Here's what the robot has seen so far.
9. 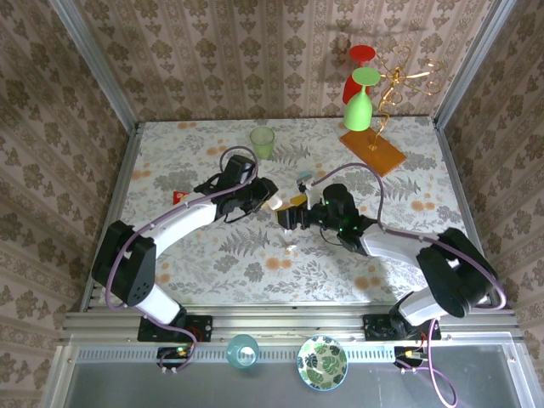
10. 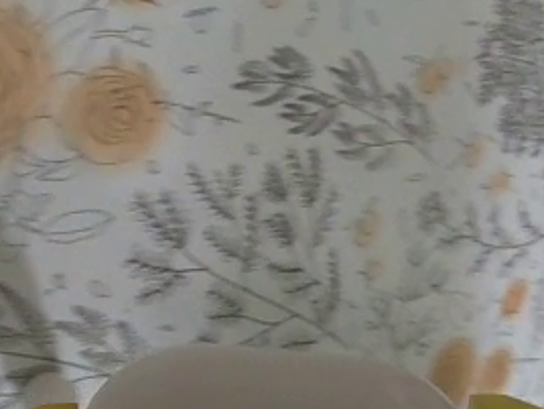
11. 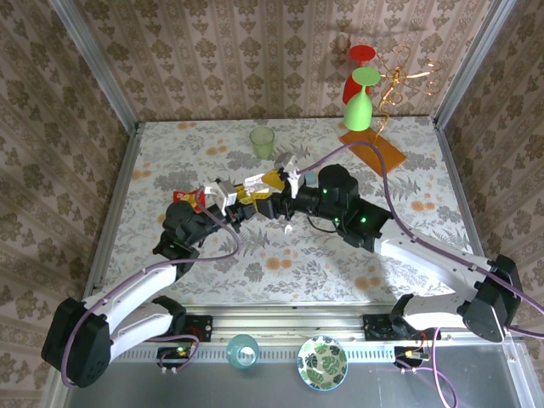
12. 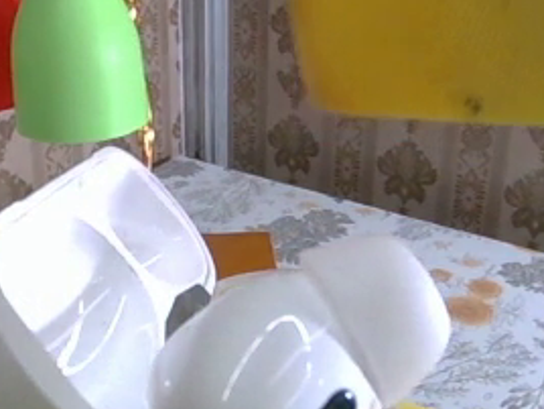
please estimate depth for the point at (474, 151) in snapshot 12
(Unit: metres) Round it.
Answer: Measured from the camera, the point at (474, 151) in snapshot 12 is 0.80 m away.
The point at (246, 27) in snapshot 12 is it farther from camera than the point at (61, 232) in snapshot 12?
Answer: yes
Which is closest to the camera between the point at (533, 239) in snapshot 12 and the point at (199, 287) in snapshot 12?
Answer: Measured from the camera, the closer of the point at (533, 239) in snapshot 12 and the point at (199, 287) in snapshot 12 is the point at (199, 287) in snapshot 12.
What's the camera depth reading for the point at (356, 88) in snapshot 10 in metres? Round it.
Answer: The camera is separated from the point at (356, 88) in snapshot 10 by 0.28 m.
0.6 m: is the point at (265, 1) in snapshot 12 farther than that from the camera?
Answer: yes
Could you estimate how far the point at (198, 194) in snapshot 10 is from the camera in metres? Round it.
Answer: Along the camera's viewing axis, the point at (198, 194) in snapshot 10 is 0.24 m out.
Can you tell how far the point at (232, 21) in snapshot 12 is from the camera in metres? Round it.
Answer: The range from the camera to the point at (232, 21) in snapshot 12 is 0.91 m.
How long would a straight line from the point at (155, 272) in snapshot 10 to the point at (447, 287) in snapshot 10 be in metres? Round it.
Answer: A string stretched from the point at (155, 272) in snapshot 10 to the point at (447, 287) in snapshot 10 would measure 0.16 m.
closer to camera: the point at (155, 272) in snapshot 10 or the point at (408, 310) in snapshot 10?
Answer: Looking at the point at (155, 272) in snapshot 10 and the point at (408, 310) in snapshot 10, the camera sits closer to the point at (155, 272) in snapshot 10.
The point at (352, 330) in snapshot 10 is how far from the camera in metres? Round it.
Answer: The camera sees the point at (352, 330) in snapshot 10 at a depth of 0.31 m.
